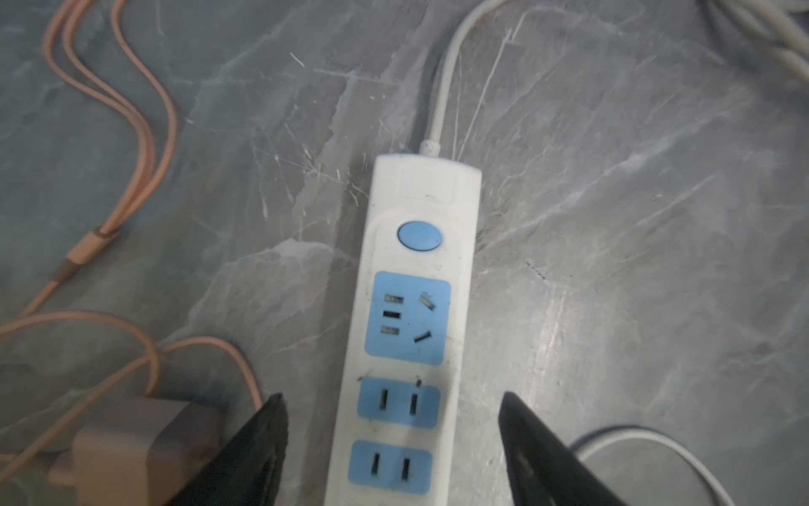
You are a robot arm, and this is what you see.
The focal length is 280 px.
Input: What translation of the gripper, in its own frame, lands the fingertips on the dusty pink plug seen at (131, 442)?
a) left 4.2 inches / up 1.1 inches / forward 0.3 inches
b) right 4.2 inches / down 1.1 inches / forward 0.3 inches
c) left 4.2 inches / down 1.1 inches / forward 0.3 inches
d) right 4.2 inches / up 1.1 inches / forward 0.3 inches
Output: c
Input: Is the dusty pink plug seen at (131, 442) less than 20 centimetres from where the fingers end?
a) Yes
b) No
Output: a
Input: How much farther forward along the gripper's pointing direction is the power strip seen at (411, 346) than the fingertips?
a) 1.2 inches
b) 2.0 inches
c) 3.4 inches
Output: a
